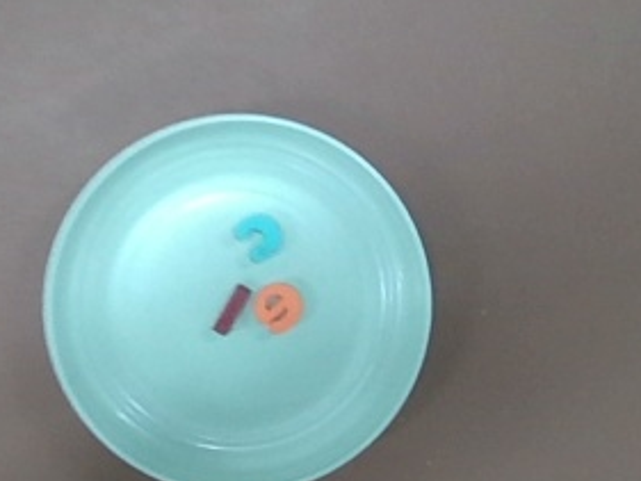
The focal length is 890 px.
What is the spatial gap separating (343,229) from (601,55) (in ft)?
0.542

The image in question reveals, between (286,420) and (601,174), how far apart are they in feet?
0.701

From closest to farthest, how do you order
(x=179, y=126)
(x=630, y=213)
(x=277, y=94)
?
(x=179, y=126) → (x=277, y=94) → (x=630, y=213)

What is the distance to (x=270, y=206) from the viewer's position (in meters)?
0.465

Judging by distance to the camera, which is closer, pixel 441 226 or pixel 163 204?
pixel 163 204

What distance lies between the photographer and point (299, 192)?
0.465 meters

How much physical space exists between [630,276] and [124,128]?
0.932 ft

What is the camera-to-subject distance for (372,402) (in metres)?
0.471

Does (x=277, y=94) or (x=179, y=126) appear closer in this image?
(x=179, y=126)

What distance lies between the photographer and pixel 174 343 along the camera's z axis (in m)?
0.463

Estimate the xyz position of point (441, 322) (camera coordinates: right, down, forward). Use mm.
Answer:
(64, 45, 491)

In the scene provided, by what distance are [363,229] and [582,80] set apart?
142 mm

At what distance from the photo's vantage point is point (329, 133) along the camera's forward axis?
1.556 feet

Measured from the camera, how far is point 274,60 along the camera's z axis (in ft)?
1.532

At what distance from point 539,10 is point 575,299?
156 millimetres

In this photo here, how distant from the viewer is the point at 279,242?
0.466 m

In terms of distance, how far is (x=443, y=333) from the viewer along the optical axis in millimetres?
492

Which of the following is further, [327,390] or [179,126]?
[327,390]

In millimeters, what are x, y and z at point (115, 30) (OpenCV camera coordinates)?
(-107, -110, 453)

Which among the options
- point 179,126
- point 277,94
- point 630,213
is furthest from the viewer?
point 630,213

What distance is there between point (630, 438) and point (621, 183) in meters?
0.141

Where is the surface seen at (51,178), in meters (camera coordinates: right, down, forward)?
(-0.142, -0.033, 0.454)

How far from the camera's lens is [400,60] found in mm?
477
